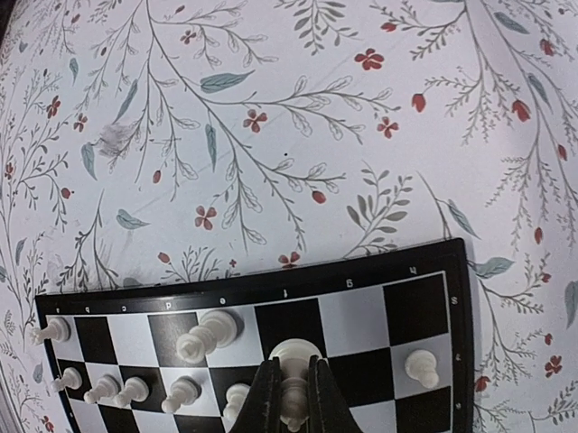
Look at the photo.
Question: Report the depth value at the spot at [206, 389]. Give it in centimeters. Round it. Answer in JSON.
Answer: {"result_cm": 15}

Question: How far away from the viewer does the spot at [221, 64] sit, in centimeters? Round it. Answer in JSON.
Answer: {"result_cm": 18}

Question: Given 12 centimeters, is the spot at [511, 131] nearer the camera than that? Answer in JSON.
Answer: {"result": false}

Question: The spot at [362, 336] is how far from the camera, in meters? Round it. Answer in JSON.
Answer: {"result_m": 0.14}

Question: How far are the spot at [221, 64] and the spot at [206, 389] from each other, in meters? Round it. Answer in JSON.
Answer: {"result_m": 0.19}

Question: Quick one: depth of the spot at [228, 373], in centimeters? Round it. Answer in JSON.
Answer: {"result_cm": 14}

